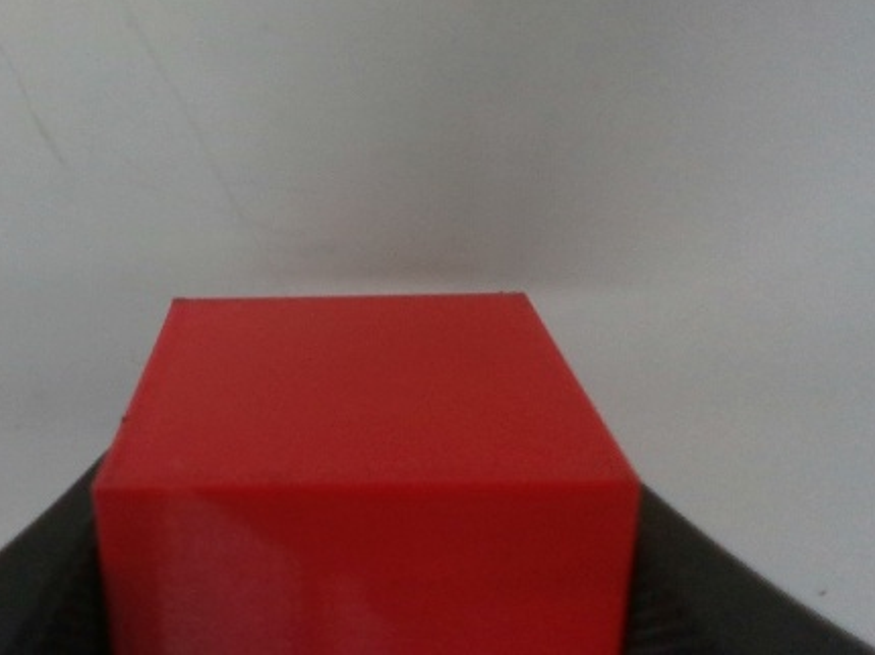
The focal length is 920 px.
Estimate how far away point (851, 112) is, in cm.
16.0
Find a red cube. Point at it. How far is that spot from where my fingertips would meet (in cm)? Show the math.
Where the fingertips would meet: at (352, 532), depth ≈ 11.9 cm
Red cube: at (361, 472), depth ≈ 9.0 cm
Forward = object depth - fingertip depth = 9.0 - 11.9 = -2.9 cm
Right of the fingertips ≈ -0.1 cm
Down from the fingertips ≈ -1.3 cm
Distance = √(forward² + right² + down²) = √((-2.9)² + (-0.1)² + (-1.3)²) = 3.2 cm
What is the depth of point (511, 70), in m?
0.161
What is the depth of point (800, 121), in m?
0.161
